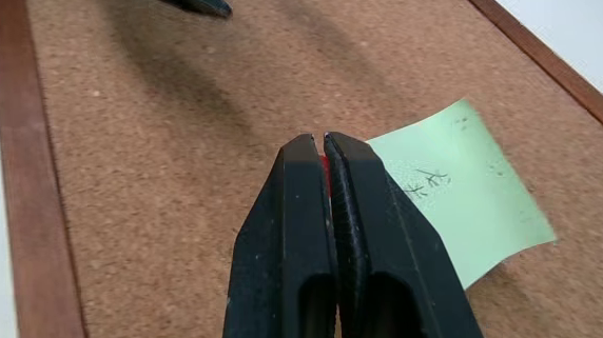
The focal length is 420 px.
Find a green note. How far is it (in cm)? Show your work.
Location: (461, 190)
Endpoints: (418, 122), (507, 256)
Size in pixels = √((507 − 418)² + (256 − 122)²) = 161 px
True size ≈ 5.3 cm
Depth = focal length × true size / size in pixels = 420 × 5.3 / 161 = 13.8 cm
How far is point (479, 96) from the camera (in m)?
0.216
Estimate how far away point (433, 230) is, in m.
0.067
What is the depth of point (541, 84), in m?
0.230
